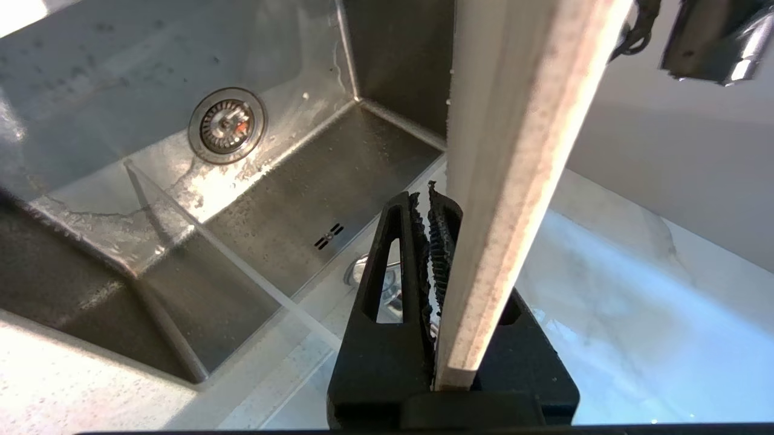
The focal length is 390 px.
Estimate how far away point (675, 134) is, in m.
0.551
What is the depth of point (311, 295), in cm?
53.8
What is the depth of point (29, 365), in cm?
27.6
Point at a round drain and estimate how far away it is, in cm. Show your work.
Position in the image: (227, 119)
Endpoints: (197, 155), (255, 97)
Apparent size = sqrt((255 - 197)^2 + (155 - 97)^2) = 82 px
Real size: about 11.6 cm
Depth = focal length * real size / apparent size = 390 * 11.6 / 82 = 55.2 cm
